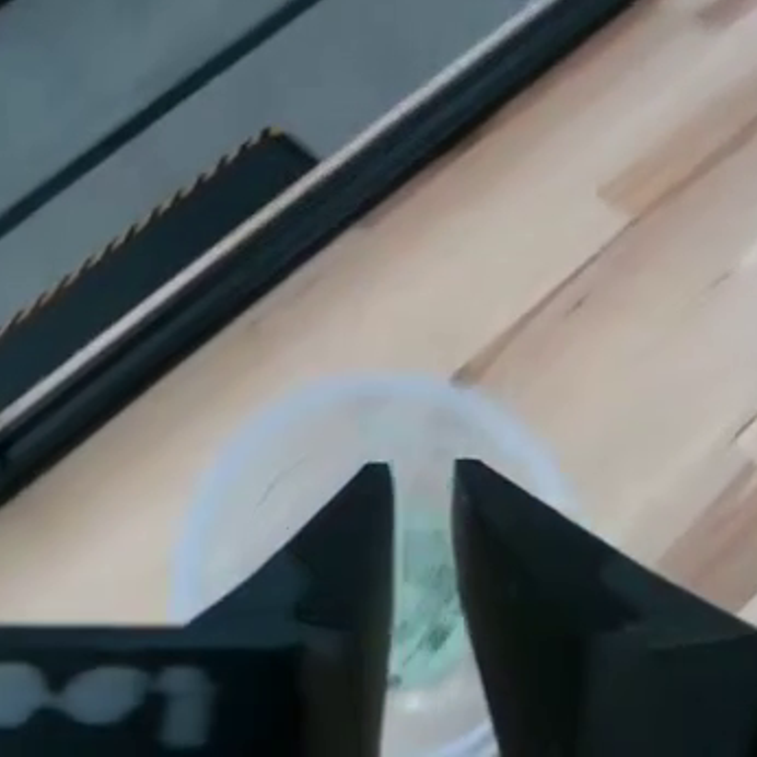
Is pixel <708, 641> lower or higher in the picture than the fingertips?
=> lower
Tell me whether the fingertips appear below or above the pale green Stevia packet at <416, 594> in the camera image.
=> above
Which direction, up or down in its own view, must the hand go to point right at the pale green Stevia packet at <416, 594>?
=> down
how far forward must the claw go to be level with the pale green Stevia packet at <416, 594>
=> 11.4 cm
